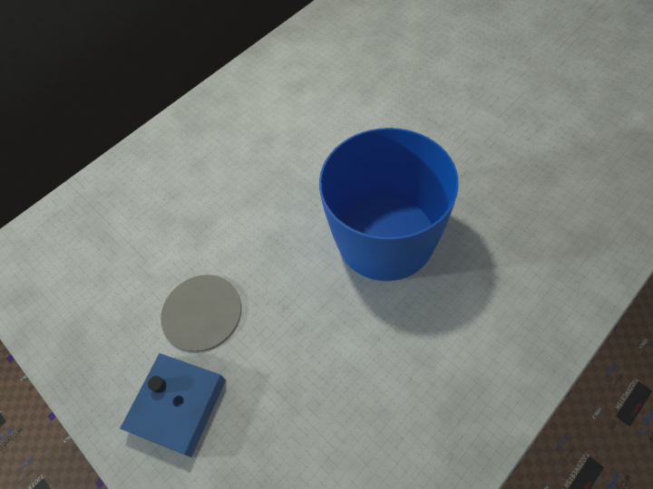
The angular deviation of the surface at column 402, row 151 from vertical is 4 degrees.
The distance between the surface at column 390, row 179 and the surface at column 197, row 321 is 30.2 centimetres.
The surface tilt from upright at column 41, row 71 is 0 degrees.
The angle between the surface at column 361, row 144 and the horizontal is 87 degrees.
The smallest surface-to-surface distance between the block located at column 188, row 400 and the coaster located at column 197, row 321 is 1.6 centimetres.
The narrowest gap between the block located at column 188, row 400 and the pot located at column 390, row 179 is 19.6 centimetres.
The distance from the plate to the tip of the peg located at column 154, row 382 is 1.4 centimetres.
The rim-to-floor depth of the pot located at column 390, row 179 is 11.8 centimetres.
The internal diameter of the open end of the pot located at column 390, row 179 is 14.5 centimetres.
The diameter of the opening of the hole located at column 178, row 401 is 1.2 centimetres.
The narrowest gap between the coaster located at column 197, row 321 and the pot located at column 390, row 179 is 13.7 centimetres.
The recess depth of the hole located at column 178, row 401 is 1.2 centimetres.
